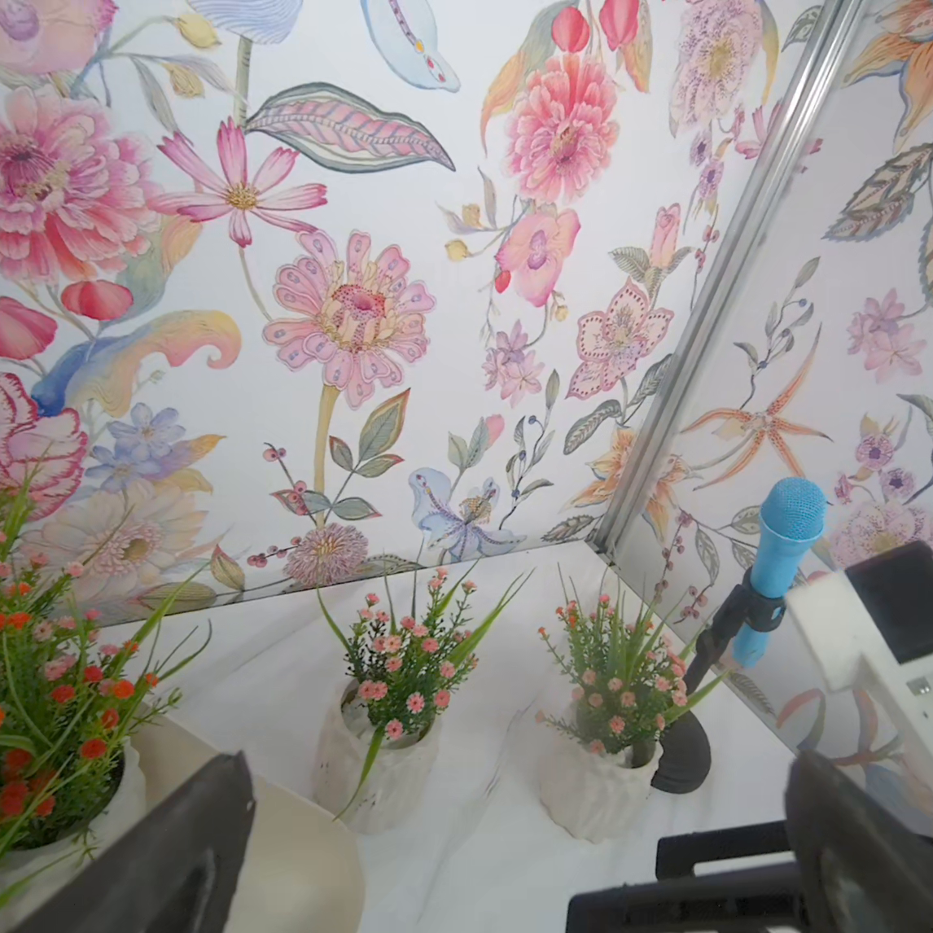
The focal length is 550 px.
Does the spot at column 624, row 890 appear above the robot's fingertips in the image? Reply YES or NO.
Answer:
NO
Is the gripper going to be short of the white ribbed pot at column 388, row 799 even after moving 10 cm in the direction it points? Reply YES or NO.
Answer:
YES
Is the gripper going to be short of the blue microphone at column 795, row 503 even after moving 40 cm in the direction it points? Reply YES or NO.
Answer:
NO
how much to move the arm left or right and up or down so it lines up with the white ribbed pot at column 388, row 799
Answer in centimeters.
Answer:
left 9.5 cm / down 28.7 cm
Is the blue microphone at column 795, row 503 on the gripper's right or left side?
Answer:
right
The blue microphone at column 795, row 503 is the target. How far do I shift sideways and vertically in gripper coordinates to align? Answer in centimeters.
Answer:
right 21.6 cm / down 12.3 cm
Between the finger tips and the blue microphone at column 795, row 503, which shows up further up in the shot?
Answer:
the blue microphone at column 795, row 503
